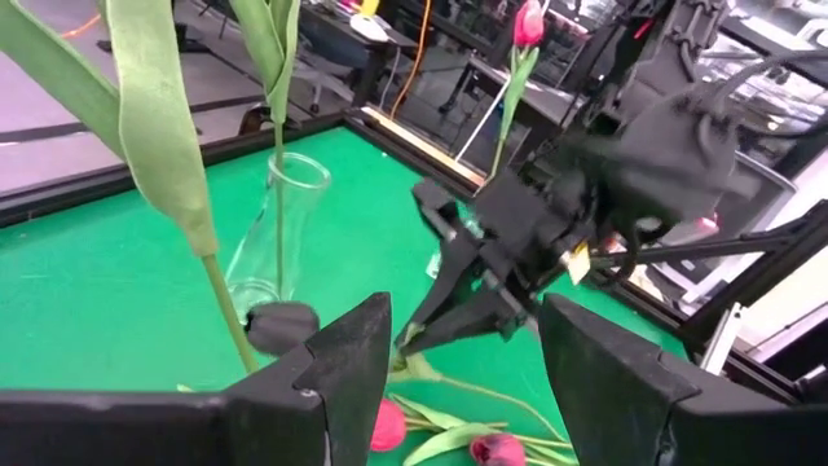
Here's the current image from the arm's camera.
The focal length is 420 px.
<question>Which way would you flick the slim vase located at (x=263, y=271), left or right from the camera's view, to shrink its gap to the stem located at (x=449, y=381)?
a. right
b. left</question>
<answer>a.</answer>
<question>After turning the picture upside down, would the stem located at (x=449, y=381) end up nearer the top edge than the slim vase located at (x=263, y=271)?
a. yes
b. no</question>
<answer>a.</answer>
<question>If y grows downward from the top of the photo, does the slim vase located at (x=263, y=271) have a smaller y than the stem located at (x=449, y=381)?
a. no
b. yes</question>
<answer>b.</answer>
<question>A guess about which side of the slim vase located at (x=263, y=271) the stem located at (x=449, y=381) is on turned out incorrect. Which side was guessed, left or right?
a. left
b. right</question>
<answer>a.</answer>
